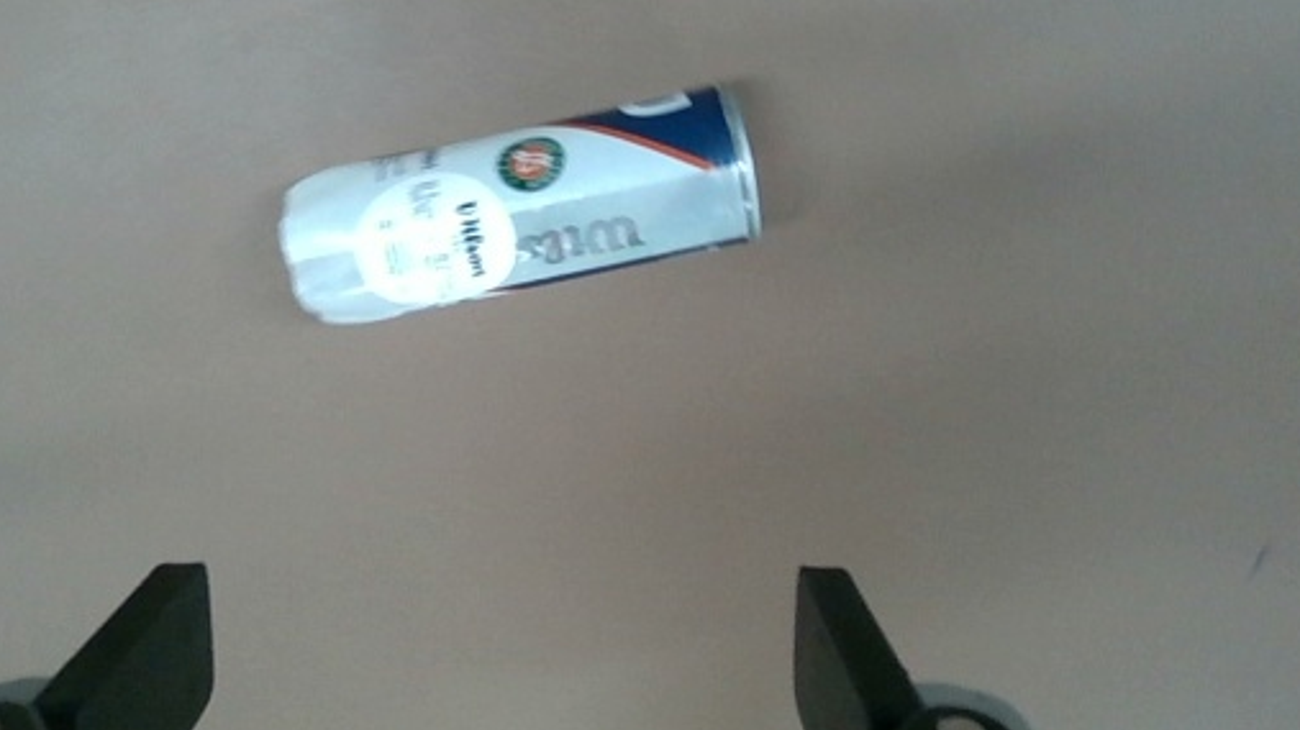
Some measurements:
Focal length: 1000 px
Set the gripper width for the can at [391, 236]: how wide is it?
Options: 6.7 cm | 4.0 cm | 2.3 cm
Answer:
6.7 cm
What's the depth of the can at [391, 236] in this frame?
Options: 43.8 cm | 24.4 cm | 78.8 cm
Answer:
43.8 cm
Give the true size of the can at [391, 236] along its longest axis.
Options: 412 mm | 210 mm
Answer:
210 mm
